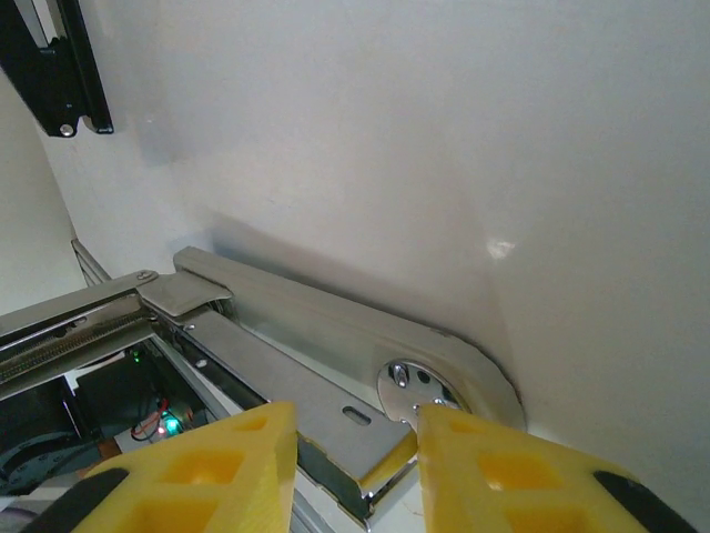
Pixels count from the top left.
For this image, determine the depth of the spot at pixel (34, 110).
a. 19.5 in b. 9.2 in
b. 9.2 in
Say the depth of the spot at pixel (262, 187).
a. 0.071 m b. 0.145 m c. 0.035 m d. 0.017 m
b. 0.145 m
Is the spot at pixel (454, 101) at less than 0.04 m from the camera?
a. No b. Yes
a. No
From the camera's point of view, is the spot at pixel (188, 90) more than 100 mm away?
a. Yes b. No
a. Yes
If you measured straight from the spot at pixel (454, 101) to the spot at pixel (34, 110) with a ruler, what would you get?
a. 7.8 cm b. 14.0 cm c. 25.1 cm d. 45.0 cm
c. 25.1 cm
